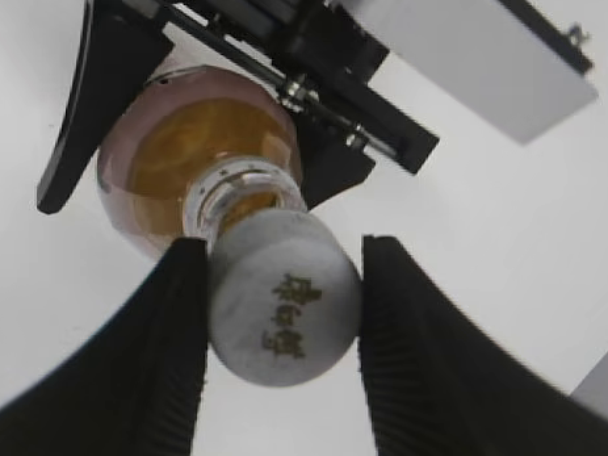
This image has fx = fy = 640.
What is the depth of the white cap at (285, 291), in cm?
11.7
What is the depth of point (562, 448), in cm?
6.1
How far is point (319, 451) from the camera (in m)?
0.441
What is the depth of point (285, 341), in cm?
11.6
